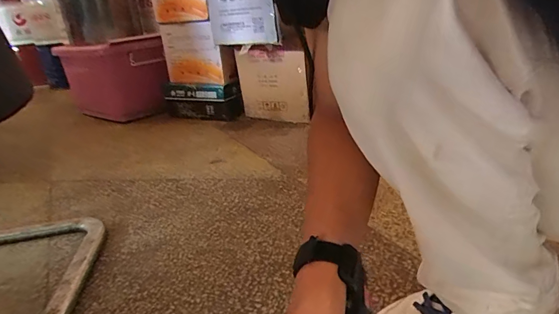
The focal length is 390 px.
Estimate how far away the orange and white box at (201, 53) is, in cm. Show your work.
Endpoints: (164, 53), (234, 54)
Real size ≈ 25.4 cm
Size in the image = √((234 - 164)² + (54 - 53)²) = 70 px
Depth = focal length × real size / size in the image = 390 × 25.4 / 70 = 141.5 cm
